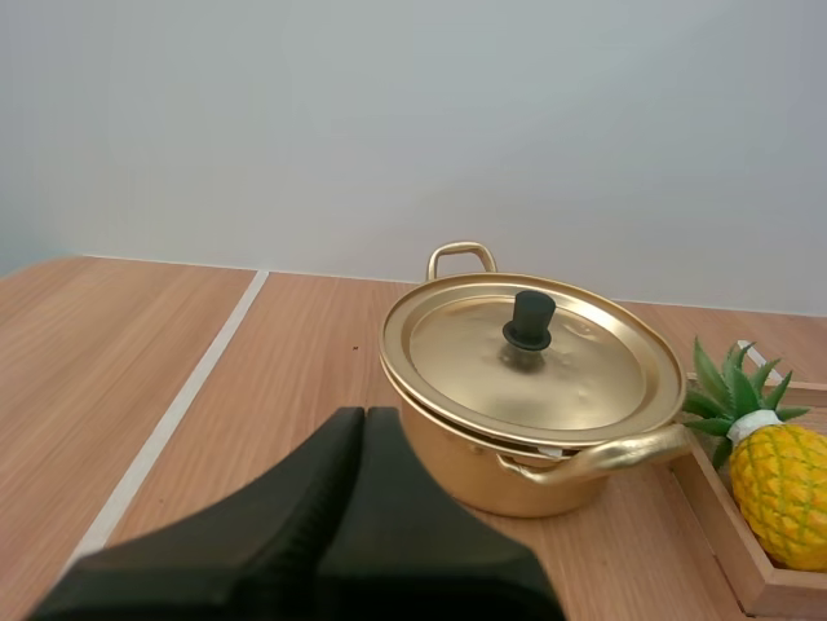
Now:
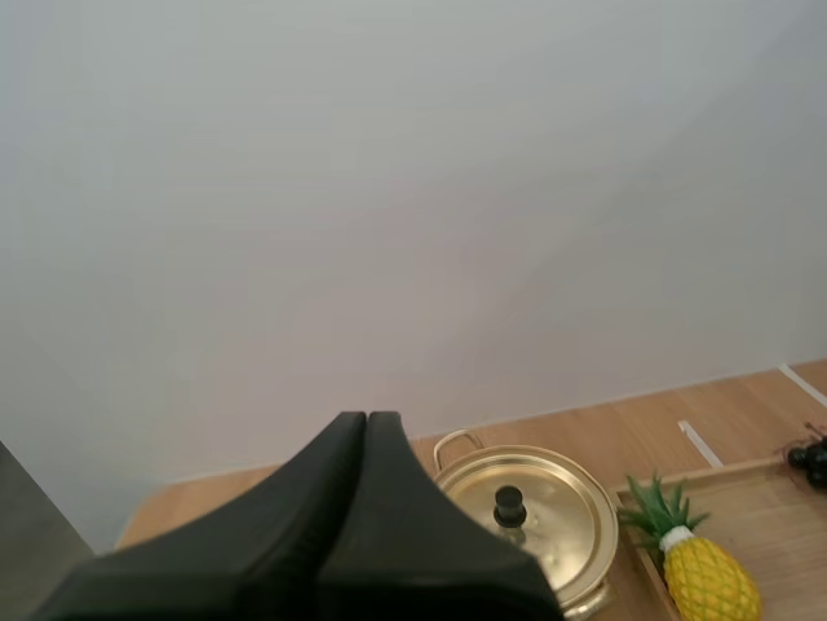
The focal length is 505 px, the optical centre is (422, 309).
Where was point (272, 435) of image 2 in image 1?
[223, 222]
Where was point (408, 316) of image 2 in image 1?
[443, 94]
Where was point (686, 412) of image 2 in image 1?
[749, 333]
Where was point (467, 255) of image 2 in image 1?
[546, 21]
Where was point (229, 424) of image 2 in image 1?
[172, 190]
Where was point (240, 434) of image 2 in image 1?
[184, 208]
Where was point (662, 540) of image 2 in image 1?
[736, 424]
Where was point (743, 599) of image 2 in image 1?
out of view
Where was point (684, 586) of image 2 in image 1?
[774, 477]
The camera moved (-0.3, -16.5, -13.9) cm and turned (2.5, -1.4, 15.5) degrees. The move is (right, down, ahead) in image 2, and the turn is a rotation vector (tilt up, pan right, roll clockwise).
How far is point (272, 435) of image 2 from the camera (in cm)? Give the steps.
In image 1: (223, 222)
Lens distortion: small
Corrected for the turn = (223, 222) rotated by (-2.5, 1.4, -15.5) degrees = (225, 299)
Disparity in y = 299 − 435 = -136 px
Pixels from centre = 299 − 309 = -10 px
Depth = (focal length × move down − pixels from centre × move ahead) ÷ disparity = (505 × (-16.5) − (-10) × (-13.9)) ÷ (-136) = (-8332.5 − 139) ÷ (-136) = -8471.5 ÷ (-136) = 62.3 cm
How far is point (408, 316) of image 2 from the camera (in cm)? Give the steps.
In image 1: (443, 94)
Lens distortion: small
Corrected for the turn = (443, 94) rotated by (-2.5, 1.4, -15.5) degrees = (400, 120)
Disparity in y = 120 − 316 = -196 px
Pixels from centre = 120 − 309 = -189 px
Depth = (focal length × move down − pixels from centre × move ahead) ÷ disparity = (505 × (-16.5) − (-189) × (-13.9)) ÷ (-196) = (-8332.5 − 2627.1) ÷ (-196) = -10959.6 ÷ (-196) = 55.9 cm
